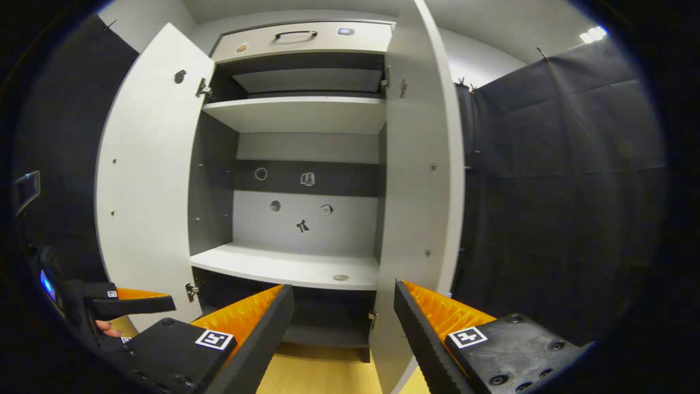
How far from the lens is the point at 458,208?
0.576 feet

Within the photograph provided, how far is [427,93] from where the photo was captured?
21.4cm

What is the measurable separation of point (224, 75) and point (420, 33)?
0.58 metres

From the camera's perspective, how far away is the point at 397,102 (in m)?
0.35

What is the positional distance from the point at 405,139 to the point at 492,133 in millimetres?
872

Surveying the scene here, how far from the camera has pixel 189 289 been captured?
40.6 centimetres

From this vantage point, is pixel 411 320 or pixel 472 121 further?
pixel 472 121

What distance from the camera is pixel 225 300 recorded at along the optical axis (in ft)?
1.86

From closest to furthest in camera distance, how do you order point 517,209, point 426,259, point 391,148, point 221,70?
point 426,259, point 391,148, point 221,70, point 517,209

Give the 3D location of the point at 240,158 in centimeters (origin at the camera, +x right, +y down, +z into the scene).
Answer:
(-37.8, -14.9, 68.2)

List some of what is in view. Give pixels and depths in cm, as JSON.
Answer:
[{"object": "cabinet", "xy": [304, 175], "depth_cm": 68.2}]

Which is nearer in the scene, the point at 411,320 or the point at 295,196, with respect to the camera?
the point at 411,320

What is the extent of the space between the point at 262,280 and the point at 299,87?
0.66 m

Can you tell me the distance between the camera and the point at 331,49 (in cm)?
41.5

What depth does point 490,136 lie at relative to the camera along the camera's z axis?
87.7 centimetres

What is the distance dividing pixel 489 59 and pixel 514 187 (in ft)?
4.17

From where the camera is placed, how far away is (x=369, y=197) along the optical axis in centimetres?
68.2

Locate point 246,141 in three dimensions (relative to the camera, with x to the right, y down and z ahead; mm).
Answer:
(-358, -218, 680)
